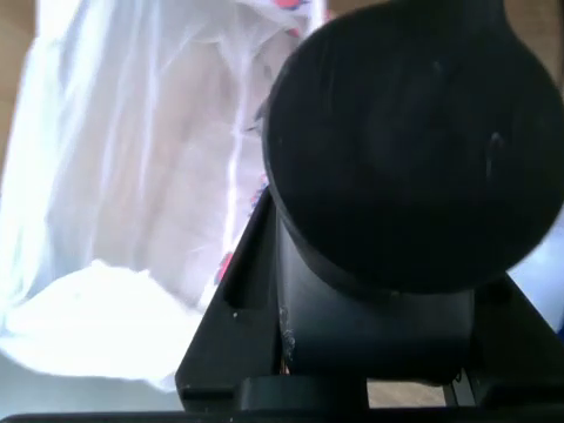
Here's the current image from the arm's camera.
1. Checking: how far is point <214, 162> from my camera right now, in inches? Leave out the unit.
13.8
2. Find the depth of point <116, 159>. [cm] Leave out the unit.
35.5
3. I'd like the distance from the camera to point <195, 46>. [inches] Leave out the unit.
14.5
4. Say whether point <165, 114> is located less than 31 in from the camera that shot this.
yep
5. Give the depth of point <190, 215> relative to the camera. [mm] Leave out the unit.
350
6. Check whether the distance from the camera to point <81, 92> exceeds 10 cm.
yep
